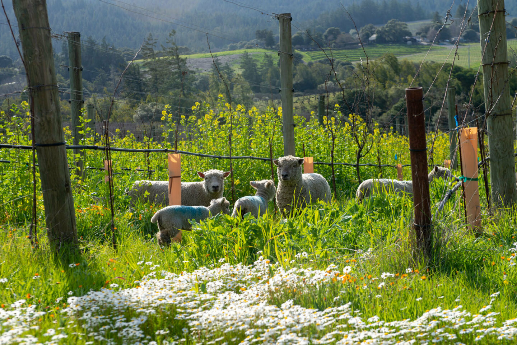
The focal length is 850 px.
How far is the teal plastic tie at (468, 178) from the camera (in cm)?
961.7
